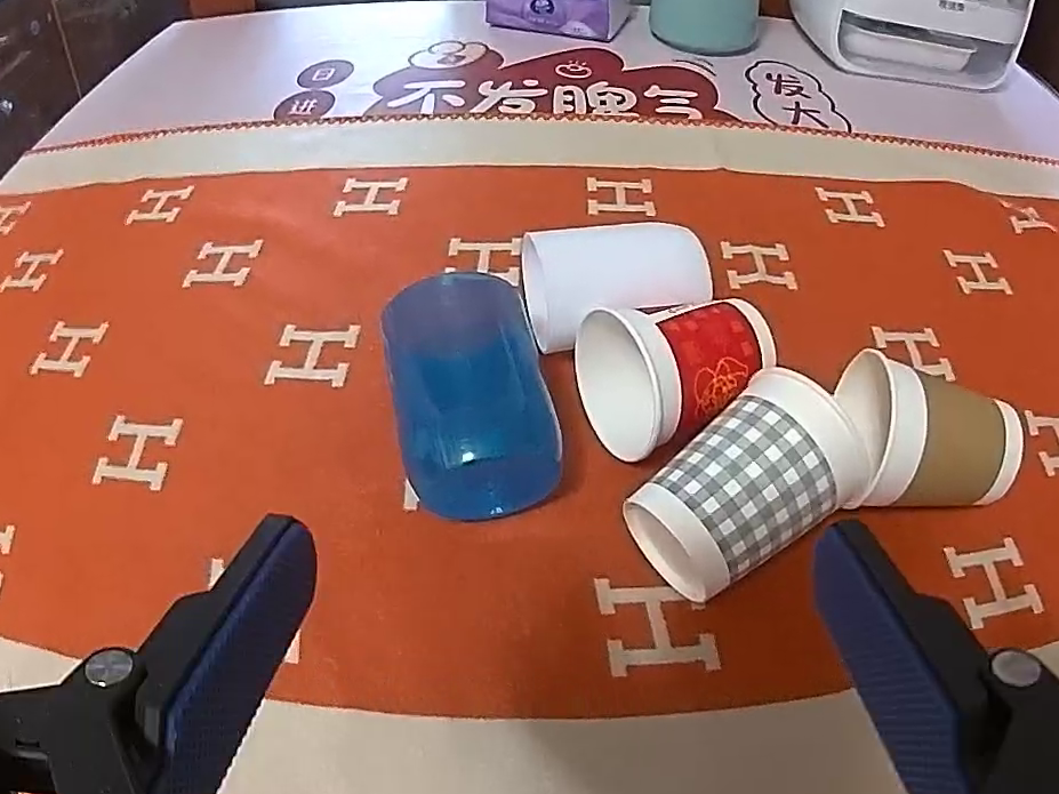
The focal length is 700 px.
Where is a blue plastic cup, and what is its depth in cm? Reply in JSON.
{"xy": [473, 406], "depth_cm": 29.4}
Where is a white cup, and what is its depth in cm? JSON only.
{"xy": [778, 463], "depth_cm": 26.7}
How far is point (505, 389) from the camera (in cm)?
30.3
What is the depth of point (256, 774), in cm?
22.0
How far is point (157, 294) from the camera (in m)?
0.409
